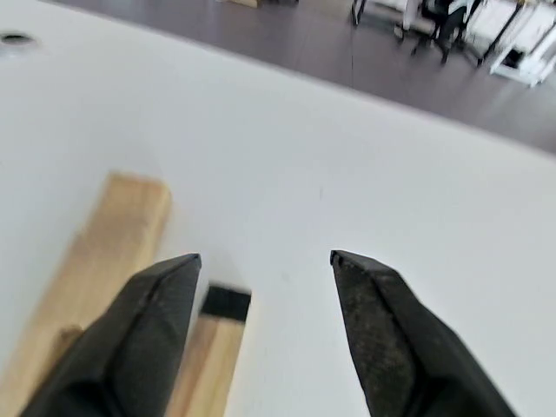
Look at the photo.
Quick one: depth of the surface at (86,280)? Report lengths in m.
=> 0.126
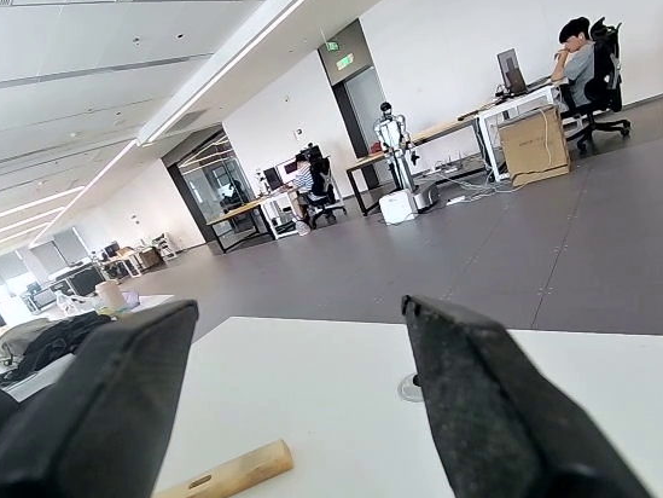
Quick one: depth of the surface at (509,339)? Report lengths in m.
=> 0.070
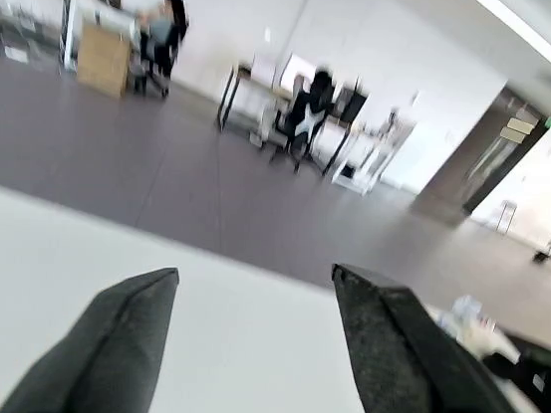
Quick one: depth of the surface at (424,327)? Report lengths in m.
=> 0.062
